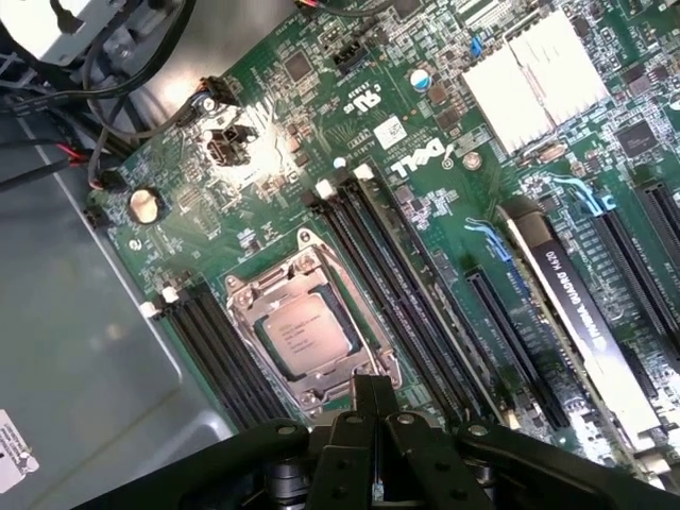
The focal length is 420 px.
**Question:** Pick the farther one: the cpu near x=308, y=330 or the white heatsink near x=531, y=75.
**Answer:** The cpu

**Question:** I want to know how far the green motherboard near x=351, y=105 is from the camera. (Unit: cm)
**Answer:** 20.8 cm

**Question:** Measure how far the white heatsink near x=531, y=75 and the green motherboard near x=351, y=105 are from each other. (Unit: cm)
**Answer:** 8.2 cm

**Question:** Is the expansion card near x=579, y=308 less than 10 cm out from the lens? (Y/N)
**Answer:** N

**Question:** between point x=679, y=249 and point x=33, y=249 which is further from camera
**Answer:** Point x=33, y=249

